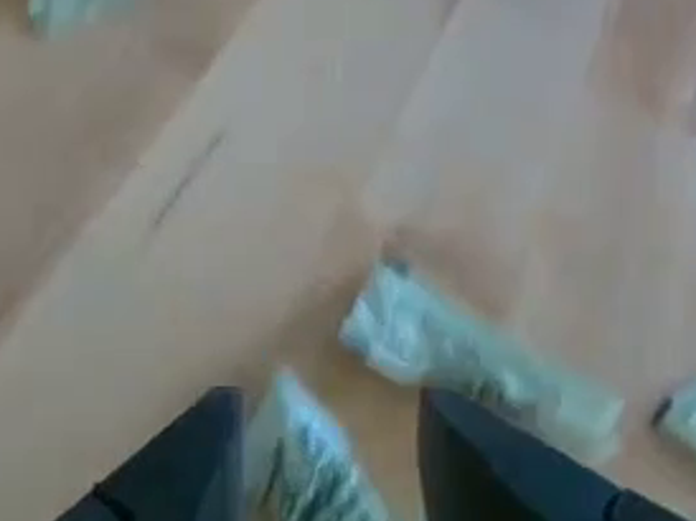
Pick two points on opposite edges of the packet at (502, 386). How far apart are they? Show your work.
Actual size ≈ 6.5 cm
Edges: (359, 298), (612, 454)
Apparent size = √((612 - 359)² + (454 - 298)²) = 297 px
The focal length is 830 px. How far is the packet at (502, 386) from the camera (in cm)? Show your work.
Depth = focal length × actual size / apparent size = 830 × 6.5 / 297 = 18.2 cm
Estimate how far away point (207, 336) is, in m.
0.164
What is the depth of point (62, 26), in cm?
18.9
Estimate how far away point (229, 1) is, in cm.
21.1
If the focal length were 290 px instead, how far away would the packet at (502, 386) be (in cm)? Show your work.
Depth = focal length × actual size / apparent size = 290 × 6.5 / 297 = 6.3 cm
